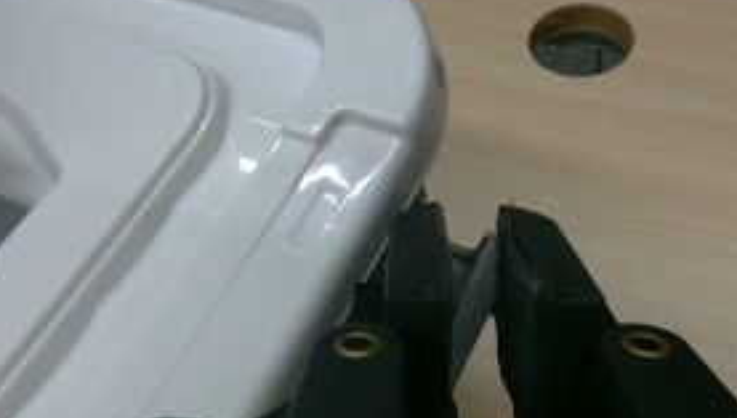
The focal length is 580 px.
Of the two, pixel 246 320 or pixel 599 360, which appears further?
pixel 246 320

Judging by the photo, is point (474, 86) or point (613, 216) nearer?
point (613, 216)

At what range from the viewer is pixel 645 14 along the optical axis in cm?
27.2

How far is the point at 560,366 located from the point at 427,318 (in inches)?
0.74

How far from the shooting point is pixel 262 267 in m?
0.095

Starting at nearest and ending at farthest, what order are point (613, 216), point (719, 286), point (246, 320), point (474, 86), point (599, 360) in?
point (599, 360) < point (246, 320) < point (719, 286) < point (613, 216) < point (474, 86)

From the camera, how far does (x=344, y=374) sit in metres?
0.065

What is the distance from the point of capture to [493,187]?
0.243 m

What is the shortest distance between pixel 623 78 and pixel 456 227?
0.106m

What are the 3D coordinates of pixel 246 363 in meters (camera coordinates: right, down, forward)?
(-0.017, 0.022, 0.086)

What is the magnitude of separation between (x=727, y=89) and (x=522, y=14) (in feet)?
0.345

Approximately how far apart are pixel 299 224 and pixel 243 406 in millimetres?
30

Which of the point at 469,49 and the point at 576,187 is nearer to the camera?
the point at 576,187

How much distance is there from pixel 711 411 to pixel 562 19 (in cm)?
27.1

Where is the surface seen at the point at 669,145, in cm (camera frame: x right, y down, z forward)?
(12.6, -2.7, 23.2)

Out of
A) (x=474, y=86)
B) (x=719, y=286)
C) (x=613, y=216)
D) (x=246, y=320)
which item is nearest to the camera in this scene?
(x=246, y=320)

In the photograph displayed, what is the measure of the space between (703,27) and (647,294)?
141 millimetres

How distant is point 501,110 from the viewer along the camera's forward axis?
0.263m

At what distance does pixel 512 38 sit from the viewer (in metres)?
0.285

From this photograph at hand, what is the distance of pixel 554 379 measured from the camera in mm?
74

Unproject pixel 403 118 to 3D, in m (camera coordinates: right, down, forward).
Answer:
(0.007, -0.017, 0.110)

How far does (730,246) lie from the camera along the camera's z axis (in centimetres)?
20.4

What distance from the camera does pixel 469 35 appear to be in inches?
11.54
